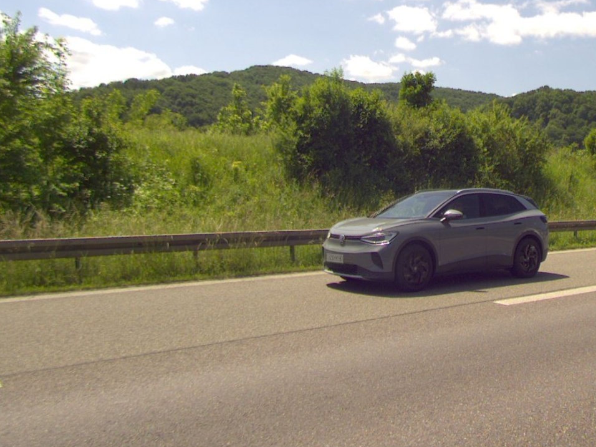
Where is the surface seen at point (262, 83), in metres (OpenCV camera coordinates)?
(-1.18, -4.69, 21.96)

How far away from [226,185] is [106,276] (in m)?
8.17

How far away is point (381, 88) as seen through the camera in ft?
69.5

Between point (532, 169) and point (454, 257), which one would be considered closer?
point (454, 257)

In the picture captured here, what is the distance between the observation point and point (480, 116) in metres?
24.1

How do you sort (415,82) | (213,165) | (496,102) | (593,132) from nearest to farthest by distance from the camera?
(213,165) < (496,102) < (593,132) < (415,82)

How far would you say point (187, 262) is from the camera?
38.1 ft

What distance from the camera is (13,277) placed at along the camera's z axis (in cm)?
1035

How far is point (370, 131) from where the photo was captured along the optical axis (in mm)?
20949

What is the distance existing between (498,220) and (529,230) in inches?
32.0

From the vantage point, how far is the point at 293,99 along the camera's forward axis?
2190 cm

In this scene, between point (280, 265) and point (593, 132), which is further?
point (593, 132)

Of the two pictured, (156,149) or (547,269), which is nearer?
(547,269)

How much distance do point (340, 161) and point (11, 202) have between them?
9.49 metres

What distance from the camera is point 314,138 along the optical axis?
2030 centimetres

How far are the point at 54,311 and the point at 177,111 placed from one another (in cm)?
2020

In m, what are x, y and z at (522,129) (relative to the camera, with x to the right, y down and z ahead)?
(9.08, -3.65, 23.91)

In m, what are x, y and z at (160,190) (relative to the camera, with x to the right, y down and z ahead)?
(-3.69, -0.89, 18.01)

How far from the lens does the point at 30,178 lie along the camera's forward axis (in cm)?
1511

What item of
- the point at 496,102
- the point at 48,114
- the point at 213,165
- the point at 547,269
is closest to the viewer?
the point at 547,269

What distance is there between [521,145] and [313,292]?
58.5 feet

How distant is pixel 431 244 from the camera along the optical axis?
961cm

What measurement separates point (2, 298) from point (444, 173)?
16102 mm
